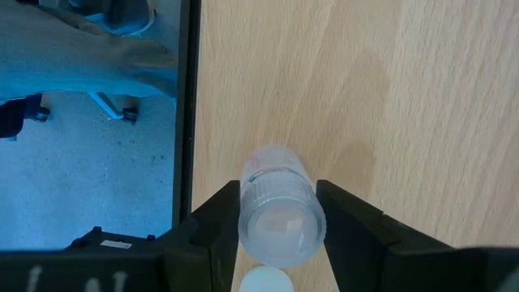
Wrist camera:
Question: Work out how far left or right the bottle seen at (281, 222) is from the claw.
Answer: left: 0.3 centimetres

